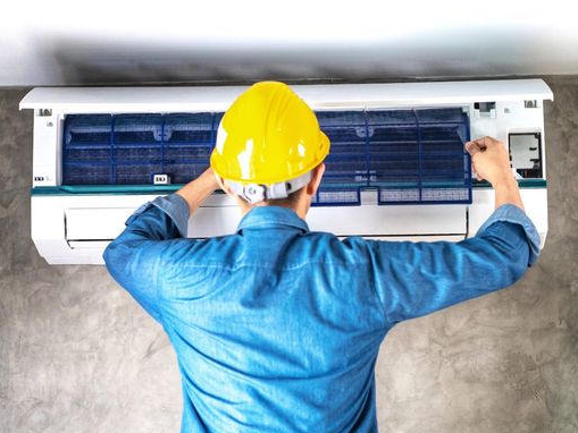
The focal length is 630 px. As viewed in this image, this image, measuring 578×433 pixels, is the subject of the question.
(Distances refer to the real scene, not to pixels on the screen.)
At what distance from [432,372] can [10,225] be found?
59.2 inches

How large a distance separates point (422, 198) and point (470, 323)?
621 mm

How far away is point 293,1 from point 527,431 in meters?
1.54

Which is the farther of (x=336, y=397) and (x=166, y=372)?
(x=166, y=372)

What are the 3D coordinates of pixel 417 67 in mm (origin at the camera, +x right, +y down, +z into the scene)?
(406, -473, 2009)

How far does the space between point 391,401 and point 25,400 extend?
1224 millimetres

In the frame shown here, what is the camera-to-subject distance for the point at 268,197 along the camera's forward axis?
1259mm

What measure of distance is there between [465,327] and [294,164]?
1.11 meters

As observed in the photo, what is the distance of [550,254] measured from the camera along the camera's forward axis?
2107 mm

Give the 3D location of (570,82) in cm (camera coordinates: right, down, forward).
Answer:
(95, -45, 215)

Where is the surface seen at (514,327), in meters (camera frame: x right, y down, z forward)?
(0.75, 0.37, 2.09)

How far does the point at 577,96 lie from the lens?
215 cm

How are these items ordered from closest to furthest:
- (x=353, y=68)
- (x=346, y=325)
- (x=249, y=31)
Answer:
(x=346, y=325), (x=249, y=31), (x=353, y=68)

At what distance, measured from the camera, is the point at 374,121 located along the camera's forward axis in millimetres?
1708

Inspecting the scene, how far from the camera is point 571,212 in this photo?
2117 millimetres

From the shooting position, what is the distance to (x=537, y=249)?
1.27 m

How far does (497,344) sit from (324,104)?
101 cm

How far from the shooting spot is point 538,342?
6.84ft

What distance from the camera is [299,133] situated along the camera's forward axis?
128 centimetres

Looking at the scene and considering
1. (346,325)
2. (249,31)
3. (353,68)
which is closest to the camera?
(346,325)

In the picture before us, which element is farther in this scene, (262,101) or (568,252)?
(568,252)

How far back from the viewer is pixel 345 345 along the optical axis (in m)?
1.16

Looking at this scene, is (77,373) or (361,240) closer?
(361,240)
